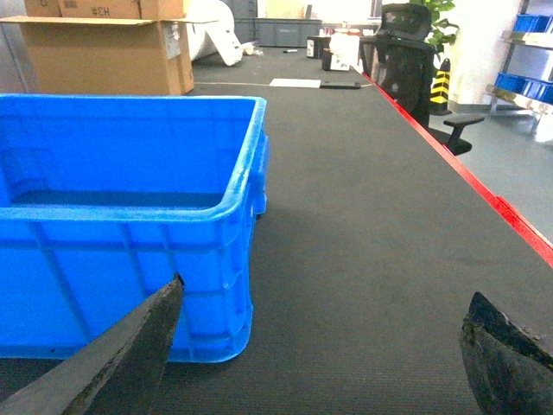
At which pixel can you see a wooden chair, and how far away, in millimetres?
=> not in this picture
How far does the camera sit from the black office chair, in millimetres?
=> 1666
